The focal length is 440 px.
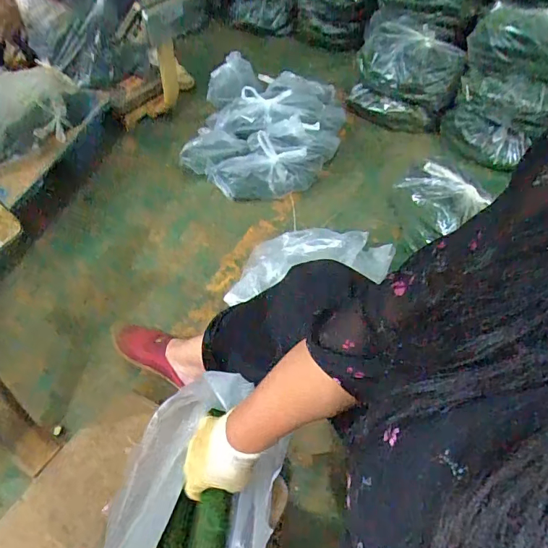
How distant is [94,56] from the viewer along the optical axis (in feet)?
4.34

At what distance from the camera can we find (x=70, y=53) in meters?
1.32

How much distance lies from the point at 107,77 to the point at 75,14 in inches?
7.46

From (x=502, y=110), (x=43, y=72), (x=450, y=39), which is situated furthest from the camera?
(x=450, y=39)

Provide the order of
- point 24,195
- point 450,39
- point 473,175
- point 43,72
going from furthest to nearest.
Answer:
point 450,39 > point 473,175 > point 43,72 > point 24,195

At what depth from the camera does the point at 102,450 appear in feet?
2.17

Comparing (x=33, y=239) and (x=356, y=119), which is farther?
(x=356, y=119)

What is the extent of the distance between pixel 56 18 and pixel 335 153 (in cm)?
91.2

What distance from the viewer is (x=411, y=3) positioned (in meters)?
1.94

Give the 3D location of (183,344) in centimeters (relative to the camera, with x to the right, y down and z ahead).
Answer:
(-17.2, 13.4, 82.8)

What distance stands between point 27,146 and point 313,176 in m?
0.77

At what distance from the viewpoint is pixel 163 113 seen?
57.23 inches

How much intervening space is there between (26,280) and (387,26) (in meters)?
1.57

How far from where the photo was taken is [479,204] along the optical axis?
3.621 ft

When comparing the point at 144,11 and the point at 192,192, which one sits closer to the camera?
the point at 144,11

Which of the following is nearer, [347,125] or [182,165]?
[182,165]

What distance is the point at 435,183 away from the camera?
1139mm

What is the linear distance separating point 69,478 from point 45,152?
780 mm

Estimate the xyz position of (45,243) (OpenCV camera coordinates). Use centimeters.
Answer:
(-53.4, -7.0, 102.3)

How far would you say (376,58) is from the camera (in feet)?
5.12

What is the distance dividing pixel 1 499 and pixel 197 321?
1.500 feet

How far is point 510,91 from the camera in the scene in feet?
4.91

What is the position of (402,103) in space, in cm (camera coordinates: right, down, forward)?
(47.2, -62.8, 160.6)
